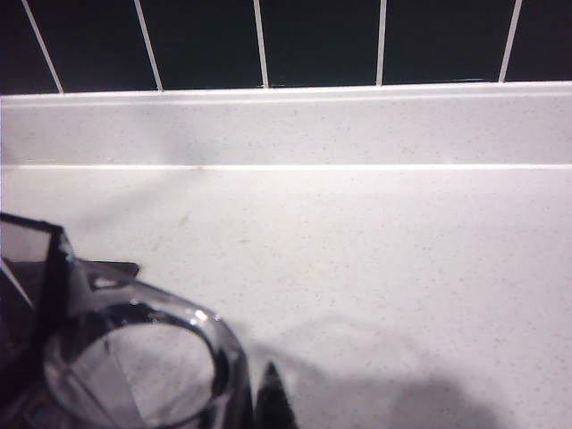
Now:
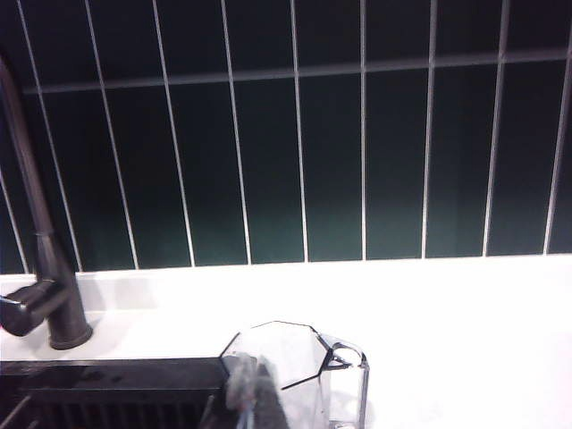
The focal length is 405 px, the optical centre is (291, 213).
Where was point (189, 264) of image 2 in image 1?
[54, 90]
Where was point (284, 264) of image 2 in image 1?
[224, 90]
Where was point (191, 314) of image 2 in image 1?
[70, 177]
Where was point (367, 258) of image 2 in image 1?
[385, 83]
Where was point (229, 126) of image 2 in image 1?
out of view
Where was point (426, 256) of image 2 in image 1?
[507, 78]
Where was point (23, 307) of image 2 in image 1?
out of view
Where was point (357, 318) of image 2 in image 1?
[354, 196]
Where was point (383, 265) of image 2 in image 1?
[416, 96]
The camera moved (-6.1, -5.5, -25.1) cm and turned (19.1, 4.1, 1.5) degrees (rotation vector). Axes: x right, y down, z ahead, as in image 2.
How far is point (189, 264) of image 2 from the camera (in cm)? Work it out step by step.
Match in image 1: (54, 90)
Lens distortion: small
Without the rotation = (54, 90) rotated by (-19.1, -4.1, -1.5) degrees = (23, 233)
Disparity in x = 23 - 189 = -166 px
Pixels from centre = 23 - 291 = -268 px
Depth = (focal length * move right - pixels from centre * move ahead) / disparity = (405 * (-6.1) - (-268) * (-25.1)) / (-166) = (-2470.5 - 6726.8) / (-166) = -9197.3 / (-166) = 55.4 cm
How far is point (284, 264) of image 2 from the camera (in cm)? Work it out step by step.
Match in image 1: (224, 90)
Lens distortion: small
Without the rotation = (224, 90) rotated by (-19.1, -4.1, -1.5) degrees = (196, 230)
Disparity in x = 196 - 284 = -88 px
Pixels from centre = 196 - 291 = -95 px
Depth = (focal length * move right - pixels from centre * move ahead) / disparity = (405 * (-6.1) - (-95) * (-25.1)) / (-88) = (-2470.5 - 2384.5) / (-88) = -4855 / (-88) = 55.2 cm
